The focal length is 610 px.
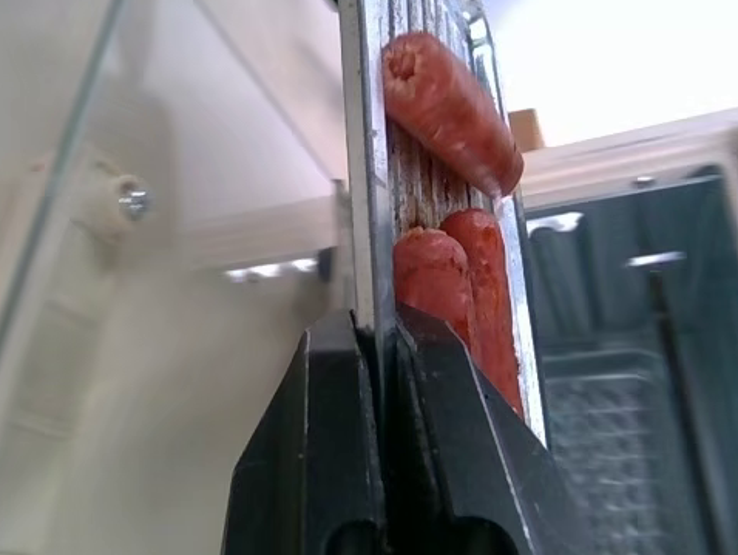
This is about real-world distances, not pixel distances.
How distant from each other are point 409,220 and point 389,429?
2.37 inches

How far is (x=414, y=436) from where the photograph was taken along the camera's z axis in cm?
6.7

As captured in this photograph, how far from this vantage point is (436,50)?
4.57 inches

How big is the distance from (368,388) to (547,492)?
0.02 meters

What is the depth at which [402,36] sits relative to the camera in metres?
0.12

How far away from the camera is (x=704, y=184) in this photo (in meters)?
0.26

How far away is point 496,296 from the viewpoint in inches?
5.68

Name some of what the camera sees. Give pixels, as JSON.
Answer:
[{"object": "door", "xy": [64, 364]}]

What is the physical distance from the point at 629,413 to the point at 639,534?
66mm

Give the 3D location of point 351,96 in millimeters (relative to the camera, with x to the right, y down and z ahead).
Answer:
(-3, -30, 99)

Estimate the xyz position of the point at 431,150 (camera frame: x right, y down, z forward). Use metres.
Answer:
(0.013, -0.028, 0.134)

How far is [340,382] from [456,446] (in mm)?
15

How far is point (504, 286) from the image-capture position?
0.491 feet

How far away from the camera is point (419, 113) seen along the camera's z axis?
11.3 cm

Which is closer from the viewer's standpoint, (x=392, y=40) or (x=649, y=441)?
(x=392, y=40)

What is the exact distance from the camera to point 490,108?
144 millimetres
